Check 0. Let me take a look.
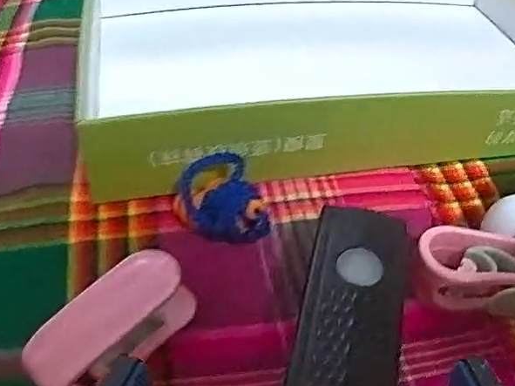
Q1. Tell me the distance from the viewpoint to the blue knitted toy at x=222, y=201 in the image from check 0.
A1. 16.1 centimetres

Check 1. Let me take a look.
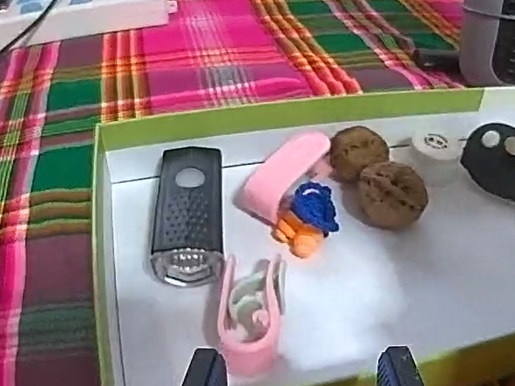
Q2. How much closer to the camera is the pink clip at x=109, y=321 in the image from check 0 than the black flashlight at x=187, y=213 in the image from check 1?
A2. 8.1 centimetres

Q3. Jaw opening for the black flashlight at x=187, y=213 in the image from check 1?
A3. 2.7 centimetres

